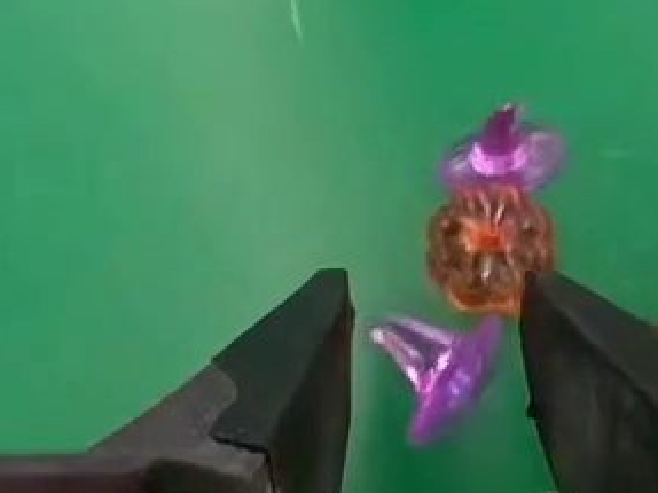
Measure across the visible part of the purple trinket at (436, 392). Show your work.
Physical span ~ 1.8 cm
Endpoints: (435, 328), (438, 435)
Span in pixels = sqrt((438 - 435)**2 + (435 - 328)**2) = 107 px
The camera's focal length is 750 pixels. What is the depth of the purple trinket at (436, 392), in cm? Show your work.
Distance = focal length * physical span / span in pixels = 750 * 1.8 / 107 = 12.6 cm
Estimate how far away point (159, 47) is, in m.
0.165
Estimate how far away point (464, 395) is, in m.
0.129
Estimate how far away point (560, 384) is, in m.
0.088
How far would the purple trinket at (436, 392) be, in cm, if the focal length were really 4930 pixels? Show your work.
Distance = focal length * physical span / span in pixels = 4930 * 1.8 / 107 = 82.9 cm
